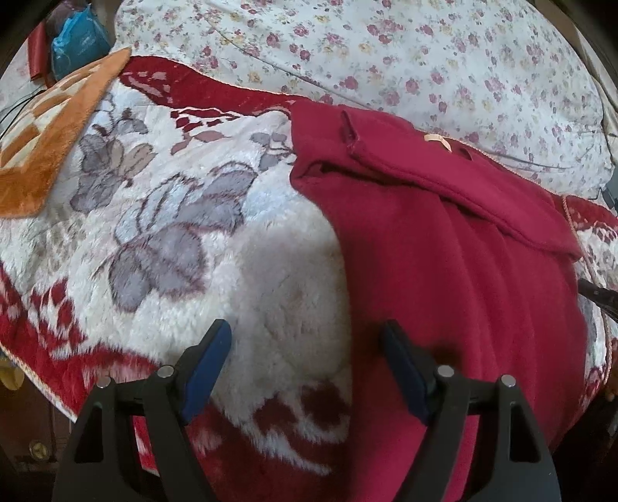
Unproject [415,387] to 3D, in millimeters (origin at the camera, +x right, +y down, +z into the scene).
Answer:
(39, 46, 69)

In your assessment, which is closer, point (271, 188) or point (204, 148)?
point (271, 188)

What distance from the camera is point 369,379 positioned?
0.108m

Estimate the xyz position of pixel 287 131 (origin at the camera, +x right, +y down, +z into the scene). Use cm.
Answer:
(-2.1, -14.4, 24.0)

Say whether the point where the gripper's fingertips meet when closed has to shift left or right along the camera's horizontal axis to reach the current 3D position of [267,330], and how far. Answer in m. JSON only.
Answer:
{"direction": "left", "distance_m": 0.021}

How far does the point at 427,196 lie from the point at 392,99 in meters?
0.297

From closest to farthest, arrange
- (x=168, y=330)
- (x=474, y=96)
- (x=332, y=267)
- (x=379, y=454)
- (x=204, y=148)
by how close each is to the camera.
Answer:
(x=379, y=454), (x=168, y=330), (x=332, y=267), (x=204, y=148), (x=474, y=96)

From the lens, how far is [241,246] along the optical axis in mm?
146

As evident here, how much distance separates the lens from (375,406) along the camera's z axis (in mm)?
99

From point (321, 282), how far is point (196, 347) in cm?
8.0

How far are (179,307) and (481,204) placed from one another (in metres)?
0.242

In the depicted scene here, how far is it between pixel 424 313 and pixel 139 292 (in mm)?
171

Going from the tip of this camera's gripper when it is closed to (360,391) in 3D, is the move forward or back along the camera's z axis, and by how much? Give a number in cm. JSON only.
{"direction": "back", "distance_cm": 2.3}

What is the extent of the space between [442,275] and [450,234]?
0.112 ft

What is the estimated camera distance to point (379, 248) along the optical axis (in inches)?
5.50

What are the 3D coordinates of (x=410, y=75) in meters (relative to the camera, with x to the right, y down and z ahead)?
(0.184, -0.323, 0.296)

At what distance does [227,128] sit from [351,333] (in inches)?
10.82

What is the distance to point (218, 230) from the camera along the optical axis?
14.6cm

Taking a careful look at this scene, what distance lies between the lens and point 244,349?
11.9 cm

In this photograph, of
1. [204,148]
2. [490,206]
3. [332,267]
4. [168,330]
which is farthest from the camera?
[204,148]

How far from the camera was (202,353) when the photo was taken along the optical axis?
0.269 feet

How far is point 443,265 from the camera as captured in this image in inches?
4.95

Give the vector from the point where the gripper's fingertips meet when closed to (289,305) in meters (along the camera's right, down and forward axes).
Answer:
(-0.009, -0.008, 0.001)

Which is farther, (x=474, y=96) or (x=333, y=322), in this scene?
(x=474, y=96)

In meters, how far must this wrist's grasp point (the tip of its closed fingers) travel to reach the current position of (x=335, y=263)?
0.040

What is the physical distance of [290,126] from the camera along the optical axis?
250 millimetres

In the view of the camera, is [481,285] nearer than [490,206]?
Yes
